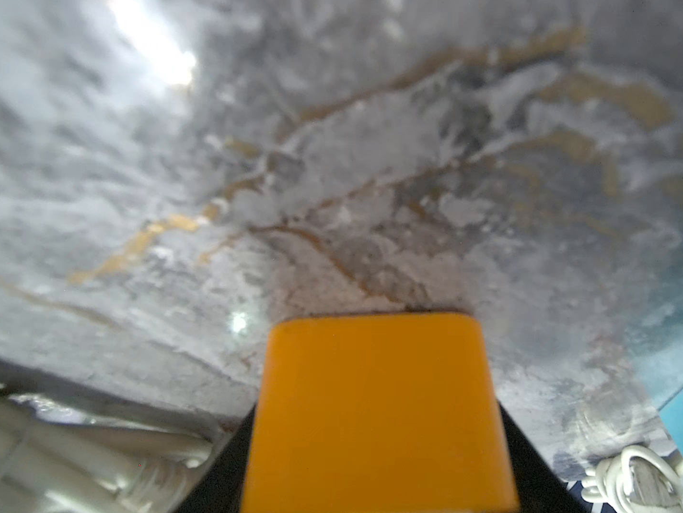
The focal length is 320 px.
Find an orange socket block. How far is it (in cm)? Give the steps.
Position in the image: (374, 374)
Endpoints: (255, 419), (501, 419)
Size in pixels = 501 - 255 = 246 px
Physical size ~ 4.8 cm
Distance from the camera = focal length * physical size / size in pixels = 320 * 4.8 / 246 = 6.2 cm
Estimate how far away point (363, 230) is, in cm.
5.1
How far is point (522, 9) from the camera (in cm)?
3.0
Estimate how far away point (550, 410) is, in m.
0.15
